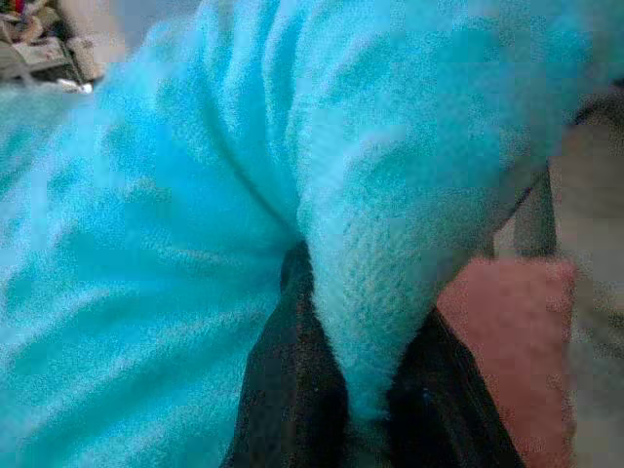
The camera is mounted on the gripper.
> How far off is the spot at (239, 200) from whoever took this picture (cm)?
10.1
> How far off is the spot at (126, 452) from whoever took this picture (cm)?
7.9
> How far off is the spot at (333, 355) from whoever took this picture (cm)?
6.1
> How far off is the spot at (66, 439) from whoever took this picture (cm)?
8.4
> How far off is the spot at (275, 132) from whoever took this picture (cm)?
9.1
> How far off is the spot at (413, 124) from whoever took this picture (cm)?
6.1
